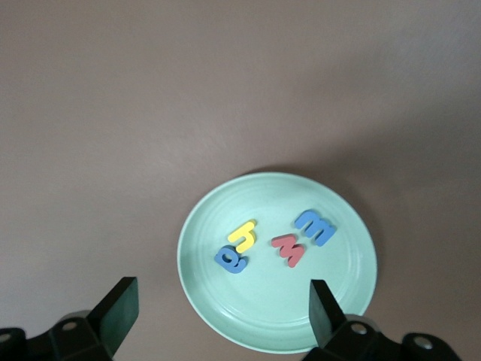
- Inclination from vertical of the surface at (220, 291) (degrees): 71 degrees
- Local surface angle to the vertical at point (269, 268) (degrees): 87 degrees
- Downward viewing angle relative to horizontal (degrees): 75 degrees
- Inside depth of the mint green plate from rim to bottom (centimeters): 2 cm
